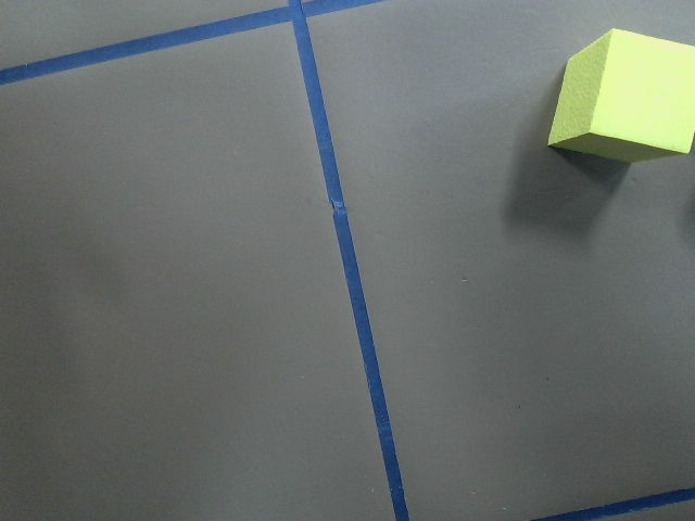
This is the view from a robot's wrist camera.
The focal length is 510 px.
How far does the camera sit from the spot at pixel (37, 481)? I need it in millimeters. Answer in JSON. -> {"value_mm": 371}
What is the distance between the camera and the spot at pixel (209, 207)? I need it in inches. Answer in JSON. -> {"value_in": 14}
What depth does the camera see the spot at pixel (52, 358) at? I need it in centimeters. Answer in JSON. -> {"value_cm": 36}
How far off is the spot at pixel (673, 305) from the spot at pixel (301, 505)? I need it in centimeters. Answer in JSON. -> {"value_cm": 31}
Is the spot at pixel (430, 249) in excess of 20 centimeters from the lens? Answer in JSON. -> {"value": true}
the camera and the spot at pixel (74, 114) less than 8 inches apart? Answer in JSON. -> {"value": false}
